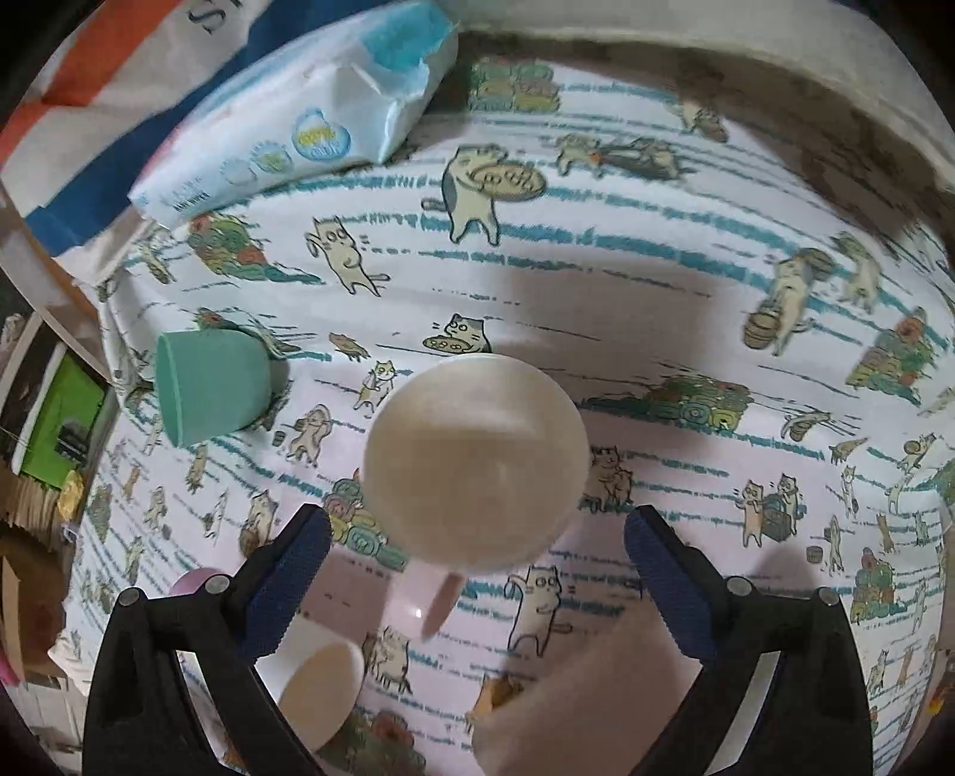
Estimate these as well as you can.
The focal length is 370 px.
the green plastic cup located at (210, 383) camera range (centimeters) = 21
